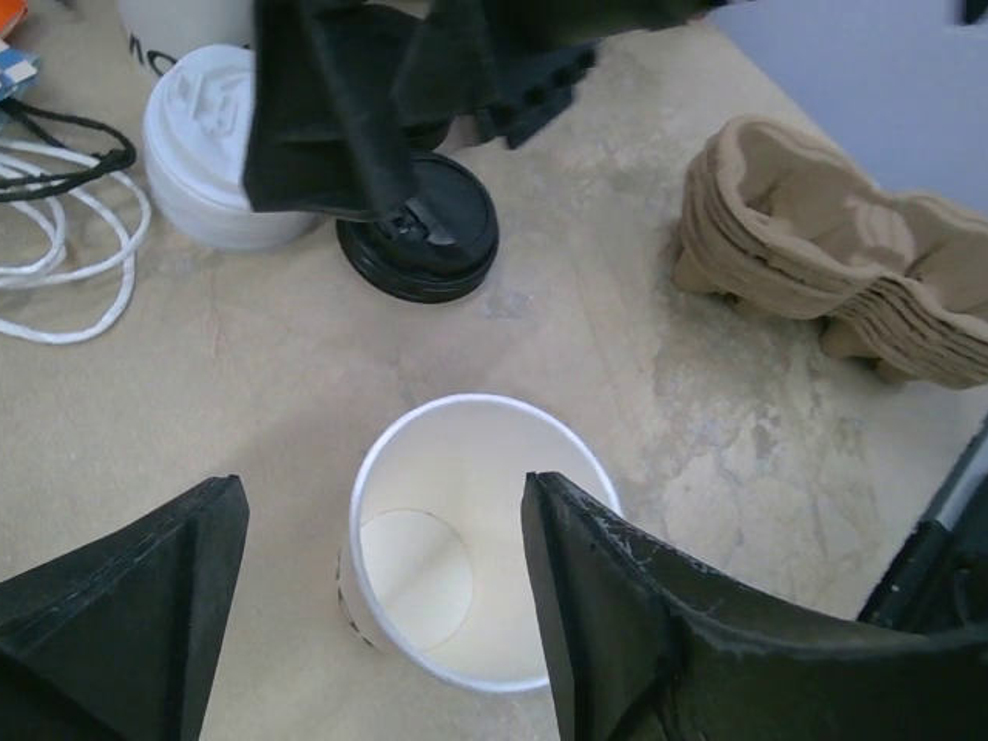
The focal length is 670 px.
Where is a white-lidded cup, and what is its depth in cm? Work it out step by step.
Position in the image: (204, 96)
Endpoints: (179, 61), (249, 249)
Span in the image = √((249 - 179)² + (249 - 61)²) = 201 px
True span ≈ 9.0 cm
Distance = focal length × true span / span in the image = 670 × 9.0 / 201 = 30.0 cm
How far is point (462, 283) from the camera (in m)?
0.35
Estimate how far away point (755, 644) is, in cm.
5.8
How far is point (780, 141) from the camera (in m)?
0.38
